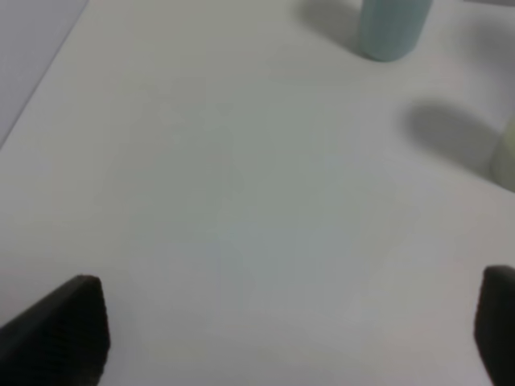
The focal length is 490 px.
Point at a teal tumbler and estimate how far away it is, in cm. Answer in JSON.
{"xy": [390, 23], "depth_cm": 43.5}
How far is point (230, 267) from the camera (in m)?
0.332
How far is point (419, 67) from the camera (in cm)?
46.7
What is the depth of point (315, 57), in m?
0.480
